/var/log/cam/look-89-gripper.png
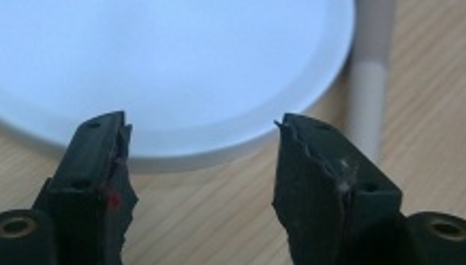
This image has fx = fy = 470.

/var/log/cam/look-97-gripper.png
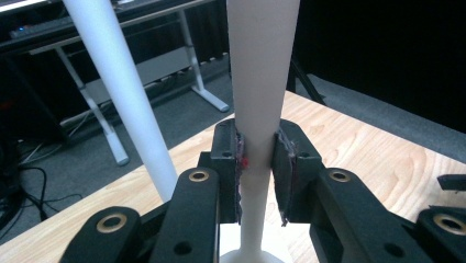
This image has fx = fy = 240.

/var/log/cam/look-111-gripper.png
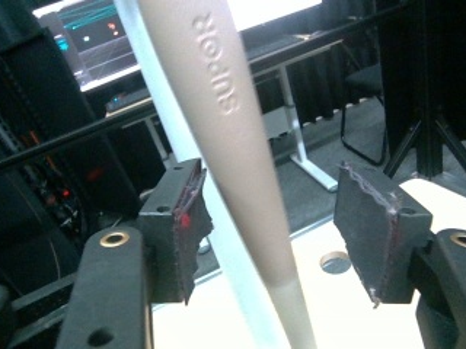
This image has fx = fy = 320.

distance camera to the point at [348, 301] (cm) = 41.9
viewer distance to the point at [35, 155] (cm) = 94.2
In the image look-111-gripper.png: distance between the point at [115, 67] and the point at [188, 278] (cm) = 163.2
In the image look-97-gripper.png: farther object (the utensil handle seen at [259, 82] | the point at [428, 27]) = point at [428, 27]
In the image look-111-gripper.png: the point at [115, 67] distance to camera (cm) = 152.4
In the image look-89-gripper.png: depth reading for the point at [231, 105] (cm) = 19.3
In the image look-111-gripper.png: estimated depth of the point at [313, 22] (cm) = 188.0
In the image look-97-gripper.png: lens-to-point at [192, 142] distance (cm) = 52.2
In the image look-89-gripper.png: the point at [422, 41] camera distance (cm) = 25.5
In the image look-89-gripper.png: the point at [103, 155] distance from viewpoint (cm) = 8.4
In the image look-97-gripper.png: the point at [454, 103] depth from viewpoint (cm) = 107.6
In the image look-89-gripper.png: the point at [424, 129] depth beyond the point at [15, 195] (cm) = 6.3
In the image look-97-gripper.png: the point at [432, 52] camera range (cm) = 103.7
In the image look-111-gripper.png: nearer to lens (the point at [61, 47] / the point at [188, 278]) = point at [188, 278]
